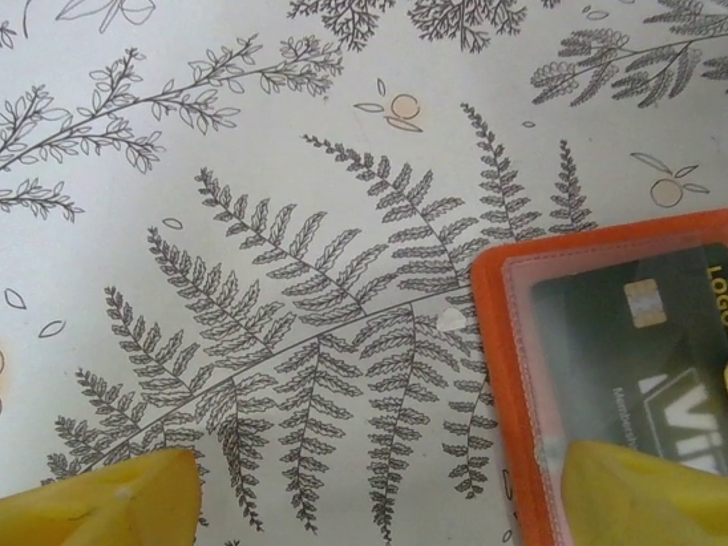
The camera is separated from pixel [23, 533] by 7.1cm.
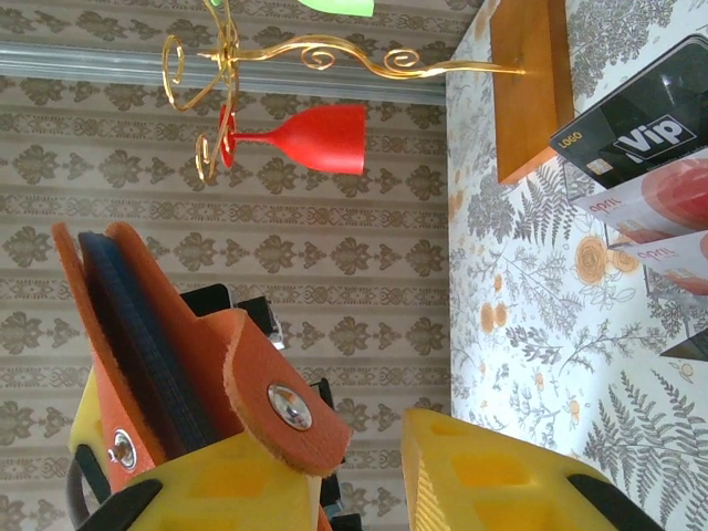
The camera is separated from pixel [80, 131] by 74.5cm.
